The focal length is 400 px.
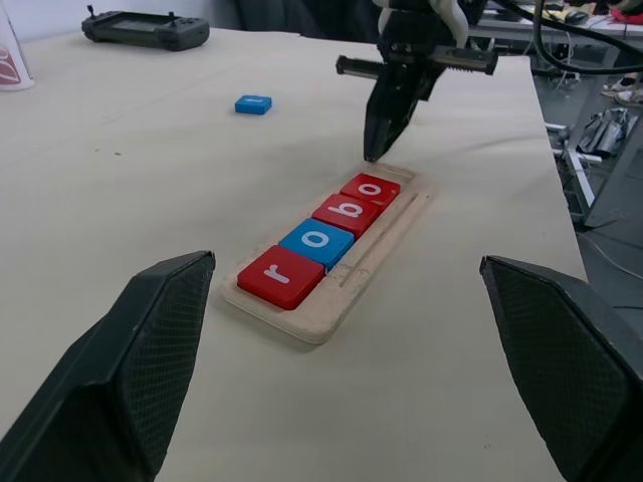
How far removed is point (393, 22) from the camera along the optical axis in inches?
10.25

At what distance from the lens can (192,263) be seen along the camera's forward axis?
0.287ft

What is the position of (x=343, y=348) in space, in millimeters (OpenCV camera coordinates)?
(9, 45, 170)

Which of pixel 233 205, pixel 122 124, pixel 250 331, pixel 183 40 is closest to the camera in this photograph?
pixel 250 331

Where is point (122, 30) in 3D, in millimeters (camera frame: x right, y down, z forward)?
(-303, -325, 595)

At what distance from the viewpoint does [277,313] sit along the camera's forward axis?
0.597ft

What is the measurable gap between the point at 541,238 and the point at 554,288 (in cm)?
19.3

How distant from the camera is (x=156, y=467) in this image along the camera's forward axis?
0.225ft

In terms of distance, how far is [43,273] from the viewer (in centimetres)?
20.4

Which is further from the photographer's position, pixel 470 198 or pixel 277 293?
pixel 470 198

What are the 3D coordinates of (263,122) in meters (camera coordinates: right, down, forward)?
(-0.056, -0.119, 0.386)

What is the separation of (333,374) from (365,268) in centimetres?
6.5

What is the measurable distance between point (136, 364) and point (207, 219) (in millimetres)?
196

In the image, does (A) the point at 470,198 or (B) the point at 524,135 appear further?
(B) the point at 524,135

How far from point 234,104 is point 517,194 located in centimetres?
27.8

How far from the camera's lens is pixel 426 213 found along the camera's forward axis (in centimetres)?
26.5

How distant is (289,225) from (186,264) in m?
0.165

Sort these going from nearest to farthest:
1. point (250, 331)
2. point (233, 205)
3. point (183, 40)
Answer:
point (250, 331), point (233, 205), point (183, 40)

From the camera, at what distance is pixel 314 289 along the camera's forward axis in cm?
19.3

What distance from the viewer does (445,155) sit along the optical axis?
0.337m

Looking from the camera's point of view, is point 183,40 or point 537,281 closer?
point 537,281

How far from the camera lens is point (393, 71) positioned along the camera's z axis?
274 millimetres
